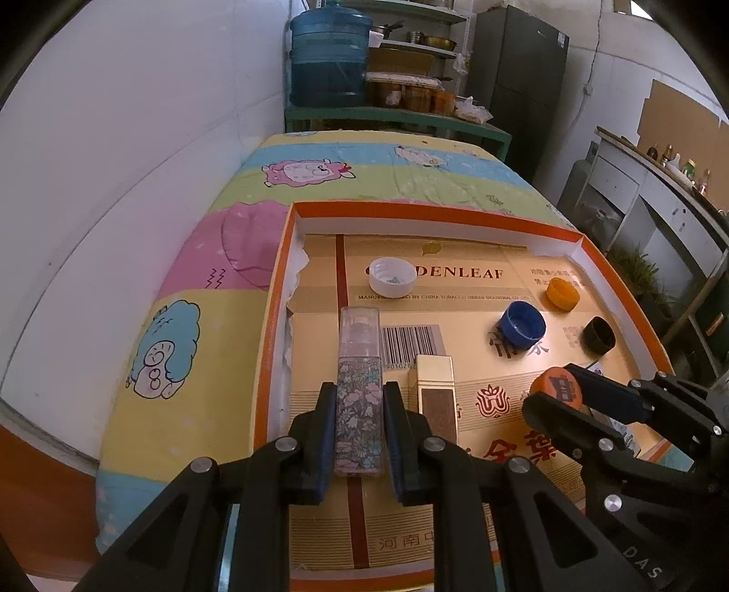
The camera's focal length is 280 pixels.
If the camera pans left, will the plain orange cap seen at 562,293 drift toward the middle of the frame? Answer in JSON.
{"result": "no"}
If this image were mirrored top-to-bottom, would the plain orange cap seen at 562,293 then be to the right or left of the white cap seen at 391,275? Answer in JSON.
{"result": "right"}
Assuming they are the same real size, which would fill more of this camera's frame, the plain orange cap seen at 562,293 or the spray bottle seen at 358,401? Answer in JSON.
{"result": "the spray bottle"}
